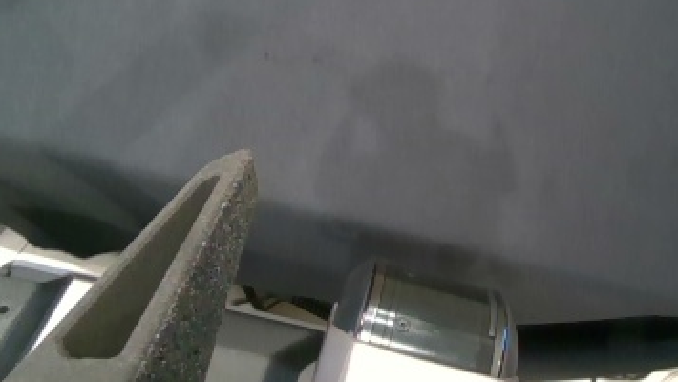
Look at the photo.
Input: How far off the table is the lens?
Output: 40.2 centimetres
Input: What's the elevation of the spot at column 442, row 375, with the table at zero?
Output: 14.6 centimetres
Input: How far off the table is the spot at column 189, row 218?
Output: 29.5 centimetres
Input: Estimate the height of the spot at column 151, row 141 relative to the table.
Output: 0.0 centimetres
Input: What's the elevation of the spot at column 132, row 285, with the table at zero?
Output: 30.5 centimetres
